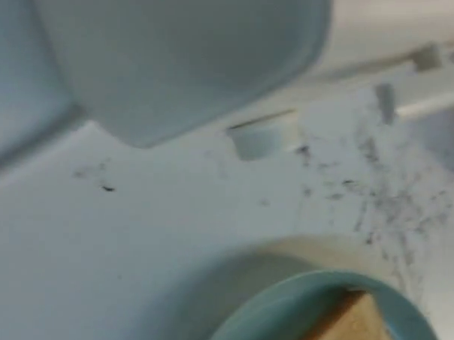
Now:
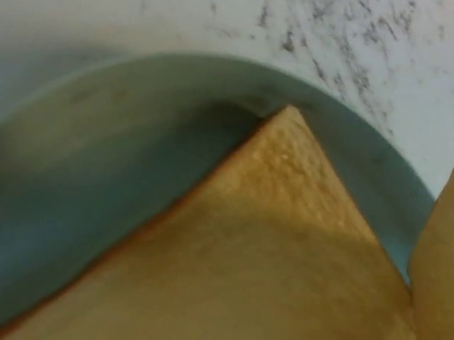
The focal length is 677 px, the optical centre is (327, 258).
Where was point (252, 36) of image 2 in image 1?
[350, 237]
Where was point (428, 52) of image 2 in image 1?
out of view
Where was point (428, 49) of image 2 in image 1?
out of view
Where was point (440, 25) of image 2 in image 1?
out of view
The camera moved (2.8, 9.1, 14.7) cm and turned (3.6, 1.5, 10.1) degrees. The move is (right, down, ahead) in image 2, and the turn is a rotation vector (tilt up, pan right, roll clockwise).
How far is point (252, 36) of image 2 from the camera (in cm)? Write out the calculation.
Match in image 1: (350, 237)
Lens distortion: small
With the camera's turn undone = (350, 237) rotated by (-3.6, -1.5, -10.1) degrees = (332, 277)
Parallax in y = 277 - 36 = 241 px
Pixels from centre = 277 - 258 = 19 px
Depth = (focal length · move down - pixels from centre · move ahead) / parallax = (677 · 9.1 - 19 · 14.7) / 241 = (6160.7 - 279.3) / 241 = 5881.4 / 241 = 24.4 cm
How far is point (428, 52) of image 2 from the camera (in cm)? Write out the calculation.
Match in image 1: out of view, so can't triangulate
Depth ≈ 30.4 cm
